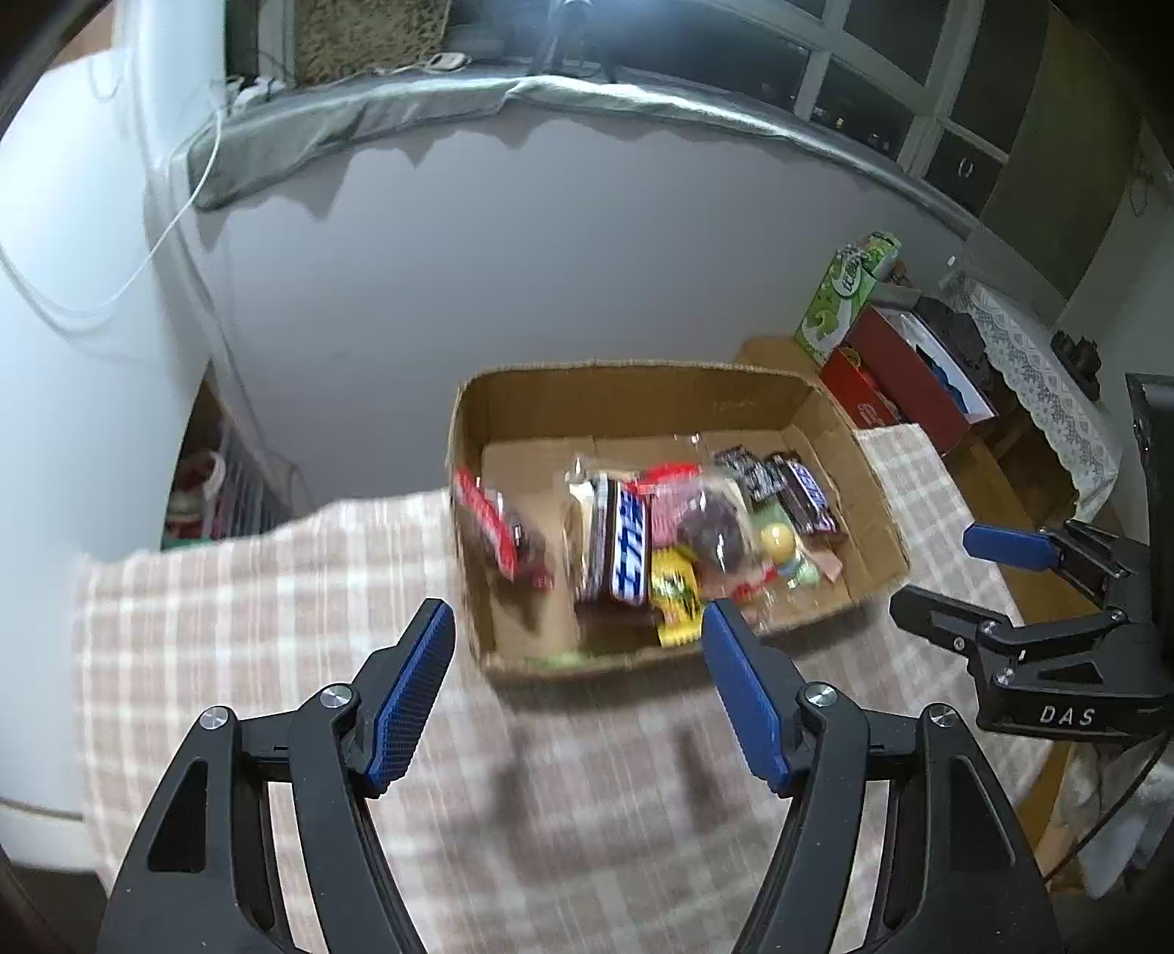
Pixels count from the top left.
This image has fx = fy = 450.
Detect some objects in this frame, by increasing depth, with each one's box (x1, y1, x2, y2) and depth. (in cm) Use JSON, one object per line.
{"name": "brown snack bar", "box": [566, 475, 652, 608], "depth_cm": 19.9}
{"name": "red snack package", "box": [452, 467, 554, 590], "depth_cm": 20.3}
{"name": "yellow candy packet", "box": [649, 547, 704, 646], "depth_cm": 20.7}
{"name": "yellow candy ball", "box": [759, 523, 796, 566], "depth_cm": 26.2}
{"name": "brown snack bar", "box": [765, 451, 842, 542], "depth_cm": 27.5}
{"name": "cardboard box", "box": [448, 363, 908, 678], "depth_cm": 29.2}
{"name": "cardboard box", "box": [847, 307, 994, 454], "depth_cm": 64.2}
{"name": "green milk carton", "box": [794, 232, 900, 366], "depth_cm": 69.5}
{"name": "red box", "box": [820, 346, 901, 429], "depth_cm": 74.6}

